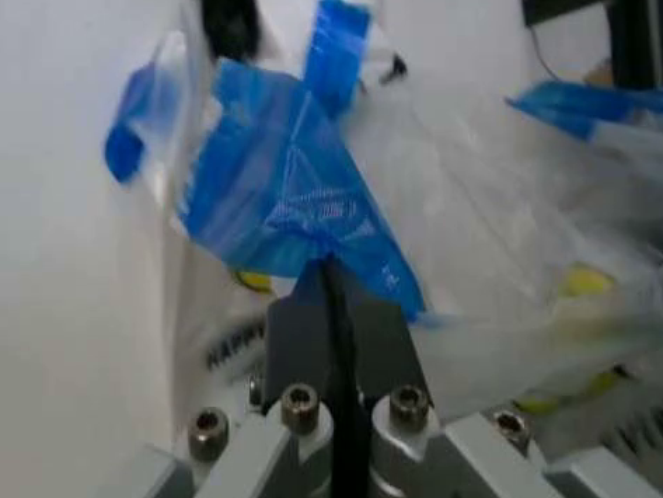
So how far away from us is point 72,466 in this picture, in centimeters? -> 36.1cm.
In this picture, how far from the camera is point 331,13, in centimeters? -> 45.0cm.
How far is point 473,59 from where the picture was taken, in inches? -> 26.5in.
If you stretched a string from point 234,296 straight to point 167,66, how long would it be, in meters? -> 0.170m.
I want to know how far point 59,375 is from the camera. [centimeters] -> 35.9cm.
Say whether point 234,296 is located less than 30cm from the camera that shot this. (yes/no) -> No.
